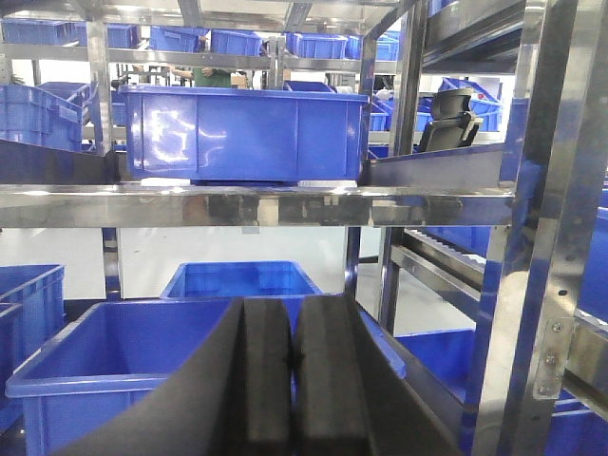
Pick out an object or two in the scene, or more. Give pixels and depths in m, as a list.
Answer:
- steel shelf rail (238,203): 0.495 m
- low crate (105,381): 0.535 m
- top crate (248,133): 0.869 m

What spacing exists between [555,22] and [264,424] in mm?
556

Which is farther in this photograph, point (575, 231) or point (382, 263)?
point (382, 263)

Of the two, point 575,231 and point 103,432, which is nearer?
point 103,432

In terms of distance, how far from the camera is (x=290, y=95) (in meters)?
0.843

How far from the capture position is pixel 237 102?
2.816 feet

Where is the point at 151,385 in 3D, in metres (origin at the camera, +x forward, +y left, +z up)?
(0.544, 0.162, -0.205)

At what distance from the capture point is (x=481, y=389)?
23.55 inches

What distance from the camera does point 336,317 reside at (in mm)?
101

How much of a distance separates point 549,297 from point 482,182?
17.0cm

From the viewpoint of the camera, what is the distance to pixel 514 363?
0.625 meters

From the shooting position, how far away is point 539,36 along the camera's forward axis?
504mm

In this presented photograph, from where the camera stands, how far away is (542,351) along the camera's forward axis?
627 mm

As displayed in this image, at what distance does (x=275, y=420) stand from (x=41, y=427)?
582 mm

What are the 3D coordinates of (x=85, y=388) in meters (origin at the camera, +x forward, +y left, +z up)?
(0.532, 0.232, -0.204)

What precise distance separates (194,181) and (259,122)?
0.166 m

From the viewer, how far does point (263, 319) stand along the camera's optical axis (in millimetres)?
105
